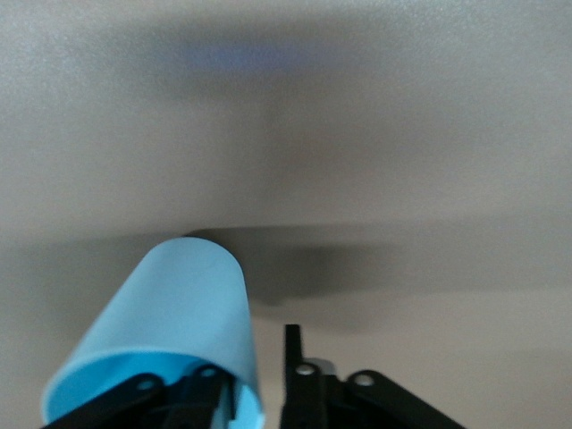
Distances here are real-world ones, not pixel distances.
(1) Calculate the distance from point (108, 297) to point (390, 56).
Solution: 20.8 cm
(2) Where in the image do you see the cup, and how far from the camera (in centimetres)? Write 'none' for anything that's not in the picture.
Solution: (170, 322), 12.3 cm
